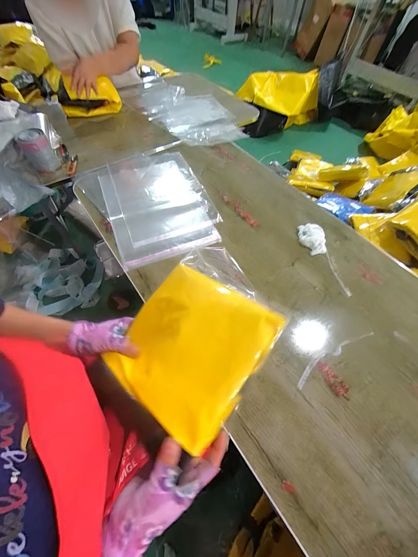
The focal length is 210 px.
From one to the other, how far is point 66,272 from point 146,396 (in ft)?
3.079

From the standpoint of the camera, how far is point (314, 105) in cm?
183.0

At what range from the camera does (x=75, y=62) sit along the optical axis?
0.874m

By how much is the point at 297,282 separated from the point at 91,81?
1.155 metres

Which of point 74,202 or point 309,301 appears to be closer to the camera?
point 309,301

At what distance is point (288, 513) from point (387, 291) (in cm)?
49.7

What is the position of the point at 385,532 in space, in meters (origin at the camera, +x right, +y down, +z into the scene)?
(0.258, 0.372, 0.304)

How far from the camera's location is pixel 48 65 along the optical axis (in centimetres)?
120.5

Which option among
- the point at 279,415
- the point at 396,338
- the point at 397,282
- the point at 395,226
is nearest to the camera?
the point at 279,415

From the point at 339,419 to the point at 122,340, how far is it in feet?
1.314

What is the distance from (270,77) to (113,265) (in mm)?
2079

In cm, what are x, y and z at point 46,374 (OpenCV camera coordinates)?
(-19.0, 11.2, 24.3)

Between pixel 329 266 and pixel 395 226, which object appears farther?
pixel 395 226

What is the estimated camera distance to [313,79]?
1690 millimetres

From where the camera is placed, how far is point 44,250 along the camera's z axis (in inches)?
41.09

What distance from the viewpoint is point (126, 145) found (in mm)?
886

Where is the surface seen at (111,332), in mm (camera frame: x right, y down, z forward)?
(-161, 89, 344)

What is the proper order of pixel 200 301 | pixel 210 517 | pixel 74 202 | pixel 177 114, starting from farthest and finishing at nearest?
pixel 74 202 > pixel 177 114 > pixel 210 517 > pixel 200 301

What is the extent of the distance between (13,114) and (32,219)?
49.2 centimetres

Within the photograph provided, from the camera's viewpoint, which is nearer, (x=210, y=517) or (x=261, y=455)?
(x=261, y=455)

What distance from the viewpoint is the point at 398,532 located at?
306 mm

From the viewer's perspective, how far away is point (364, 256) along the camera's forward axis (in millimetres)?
571

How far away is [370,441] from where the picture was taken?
1.167ft
